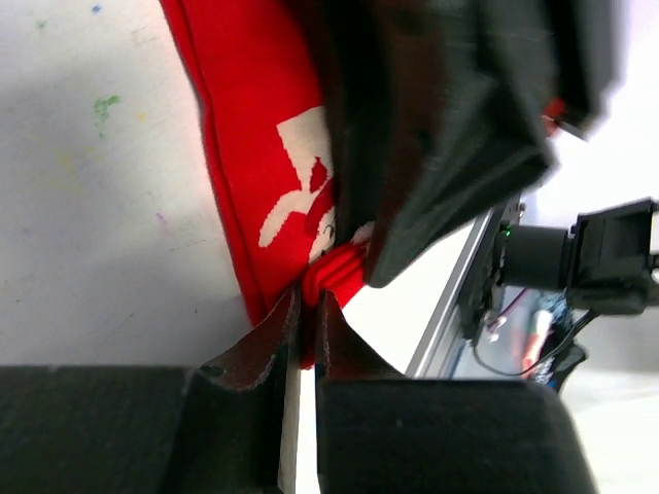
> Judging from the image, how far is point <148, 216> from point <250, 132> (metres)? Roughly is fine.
Just about 0.04 metres.
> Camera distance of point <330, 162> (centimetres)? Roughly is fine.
15 centimetres.
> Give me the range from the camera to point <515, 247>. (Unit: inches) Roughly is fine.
That's 15 inches.
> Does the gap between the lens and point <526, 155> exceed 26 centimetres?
nope
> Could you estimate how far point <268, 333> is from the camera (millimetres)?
Point <268, 333> sits about 98 millimetres away.
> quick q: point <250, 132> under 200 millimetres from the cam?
yep
